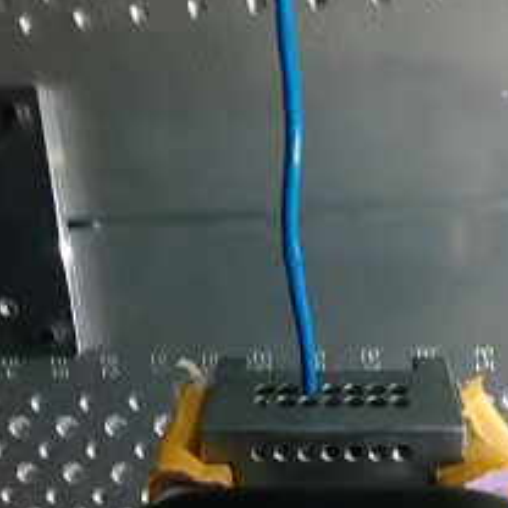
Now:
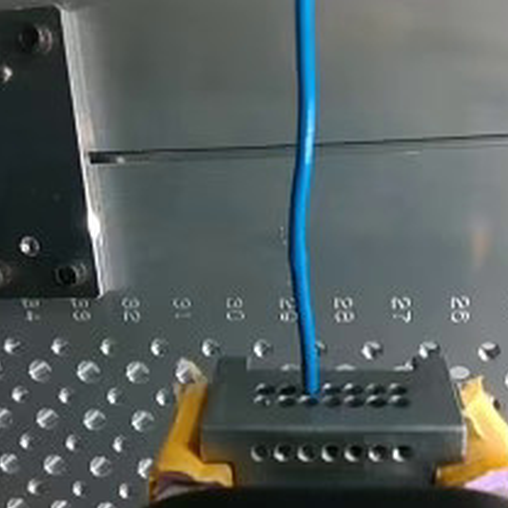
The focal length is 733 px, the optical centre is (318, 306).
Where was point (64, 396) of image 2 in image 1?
[44, 451]
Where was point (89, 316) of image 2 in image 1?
[67, 373]
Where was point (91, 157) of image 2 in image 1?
[69, 223]
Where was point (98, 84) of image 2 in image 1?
[74, 152]
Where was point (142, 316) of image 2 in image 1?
[120, 372]
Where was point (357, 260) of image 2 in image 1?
[328, 315]
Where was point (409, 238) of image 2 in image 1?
[376, 293]
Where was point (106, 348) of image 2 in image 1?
[84, 403]
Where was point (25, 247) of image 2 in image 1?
[4, 310]
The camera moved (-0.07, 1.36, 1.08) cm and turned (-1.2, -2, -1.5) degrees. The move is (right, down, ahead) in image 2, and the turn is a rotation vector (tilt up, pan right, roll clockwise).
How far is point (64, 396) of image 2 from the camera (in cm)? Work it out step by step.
Match in image 1: (44, 451)
Lens distortion: small
Without the rotation = (44, 451) rotated by (1.2, 2, 1.5) degrees = (70, 427)
Disparity in y = 427 − 396 = 31 px
Pixels from centre = 427 − 306 = 121 px
Depth = (focal length × move down − pixels from centre × move ahead) / disparity = (733 × 1.36 − 121 × 1.08) / 31 = (996.88 − 130.68) / 31 = 866.2 / 31 = 27.9 cm
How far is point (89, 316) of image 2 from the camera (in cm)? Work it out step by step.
Match in image 1: (67, 373)
Lens distortion: small
Without the rotation = (67, 373) rotated by (1.2, 2, 1.5) degrees = (94, 351)
Disparity in y = 351 − 316 = 35 px
Pixels from centre = 351 − 306 = 45 px
Depth = (focal length × move down − pixels from centre × move ahead) / disparity = (733 × 1.36 − 45 × 1.08) / 35 = (996.88 − 48.6) / 35 = 948.28 / 35 = 27.1 cm
